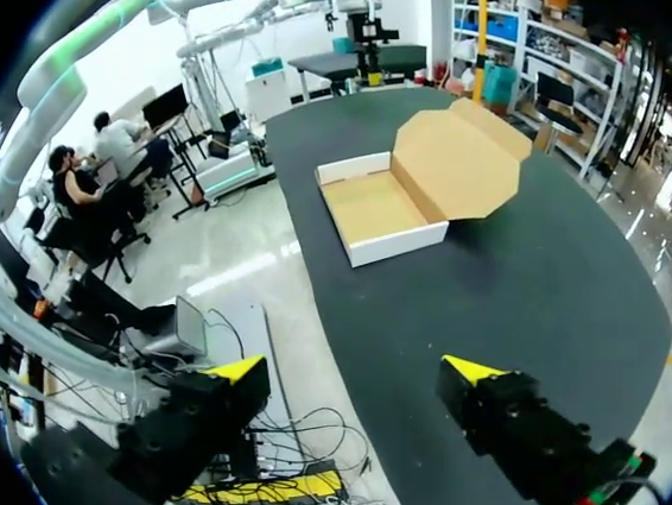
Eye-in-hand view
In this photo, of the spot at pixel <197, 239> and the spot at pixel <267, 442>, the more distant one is the spot at pixel <197, 239>.
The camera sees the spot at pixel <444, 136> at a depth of 1.2 feet.
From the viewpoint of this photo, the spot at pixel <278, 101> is 8.4 feet away.
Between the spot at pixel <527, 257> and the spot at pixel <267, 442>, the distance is 3.3 feet.
